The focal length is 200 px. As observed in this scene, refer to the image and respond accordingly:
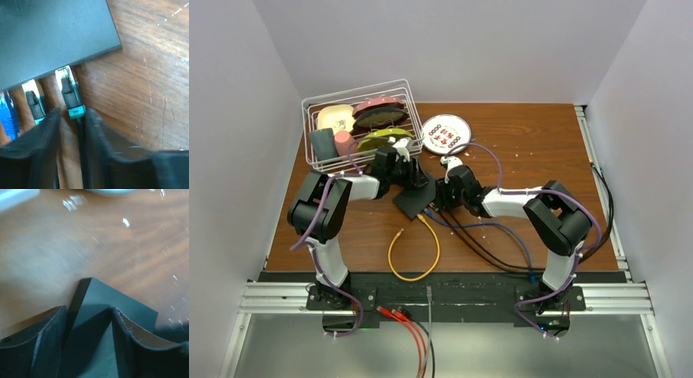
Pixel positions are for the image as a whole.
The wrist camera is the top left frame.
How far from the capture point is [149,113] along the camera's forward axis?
5.69 inches

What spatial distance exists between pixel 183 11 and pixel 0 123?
6.55 inches

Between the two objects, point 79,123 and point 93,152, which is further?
point 79,123

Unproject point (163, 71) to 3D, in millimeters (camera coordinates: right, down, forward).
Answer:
(46, -16, 139)

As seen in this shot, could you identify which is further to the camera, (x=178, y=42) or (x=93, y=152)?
(x=178, y=42)

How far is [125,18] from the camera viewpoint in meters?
0.14

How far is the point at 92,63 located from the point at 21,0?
0.07 meters

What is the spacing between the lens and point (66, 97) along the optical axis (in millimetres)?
136

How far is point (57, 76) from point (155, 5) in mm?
81

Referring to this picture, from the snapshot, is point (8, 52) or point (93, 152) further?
point (8, 52)

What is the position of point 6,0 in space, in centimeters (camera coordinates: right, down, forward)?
(-5.9, -6.4, 12.6)

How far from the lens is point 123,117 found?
0.15 meters

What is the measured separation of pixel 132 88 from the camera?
0.475 feet

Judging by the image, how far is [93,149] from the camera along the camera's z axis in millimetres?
97

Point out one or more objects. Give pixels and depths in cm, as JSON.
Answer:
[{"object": "switch", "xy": [9, 25], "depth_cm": 12.8}, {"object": "teal-booted plug", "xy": [68, 90], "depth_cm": 13.3}]

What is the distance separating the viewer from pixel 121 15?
5.51 inches

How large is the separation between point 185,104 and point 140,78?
34 millimetres

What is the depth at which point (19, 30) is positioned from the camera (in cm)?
12.8
